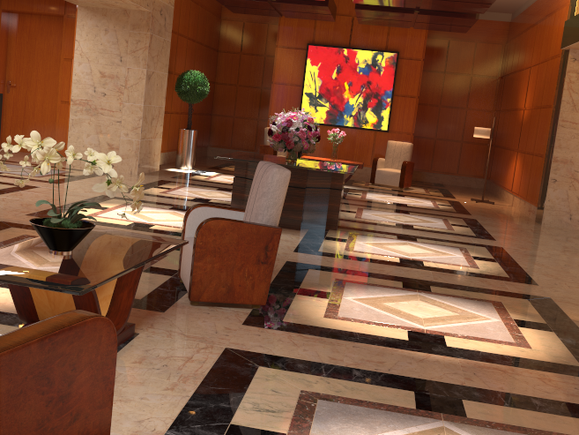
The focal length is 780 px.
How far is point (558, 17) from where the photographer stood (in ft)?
43.1

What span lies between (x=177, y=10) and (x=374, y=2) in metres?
4.44

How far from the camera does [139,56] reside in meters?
13.0

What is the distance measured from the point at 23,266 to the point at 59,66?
39.9 feet

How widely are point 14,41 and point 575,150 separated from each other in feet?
34.1

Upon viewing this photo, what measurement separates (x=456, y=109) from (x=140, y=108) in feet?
29.5

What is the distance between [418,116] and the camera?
19.3m

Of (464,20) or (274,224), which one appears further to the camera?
(464,20)

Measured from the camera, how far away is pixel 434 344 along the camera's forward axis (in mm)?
4942

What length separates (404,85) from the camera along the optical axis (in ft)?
56.2

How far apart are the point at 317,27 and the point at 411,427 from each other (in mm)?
14578

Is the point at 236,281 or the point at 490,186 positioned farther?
the point at 490,186

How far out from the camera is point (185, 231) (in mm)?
5651

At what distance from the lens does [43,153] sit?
366cm

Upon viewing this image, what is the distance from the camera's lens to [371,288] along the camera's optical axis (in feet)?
20.9

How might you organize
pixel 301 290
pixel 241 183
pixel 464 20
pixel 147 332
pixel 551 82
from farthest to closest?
1. pixel 464 20
2. pixel 551 82
3. pixel 241 183
4. pixel 301 290
5. pixel 147 332

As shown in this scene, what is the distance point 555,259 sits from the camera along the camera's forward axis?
9095 millimetres

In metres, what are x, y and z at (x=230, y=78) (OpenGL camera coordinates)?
(-1.50, 3.53, -19.74)

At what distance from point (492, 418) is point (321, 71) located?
14086 millimetres

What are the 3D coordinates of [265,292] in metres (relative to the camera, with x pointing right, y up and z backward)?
(-0.16, -0.50, -5.22)

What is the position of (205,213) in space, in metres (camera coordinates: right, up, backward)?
(-0.61, 0.03, -5.66)

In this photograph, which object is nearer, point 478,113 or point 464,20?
point 464,20

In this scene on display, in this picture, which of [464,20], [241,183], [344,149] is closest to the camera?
[241,183]
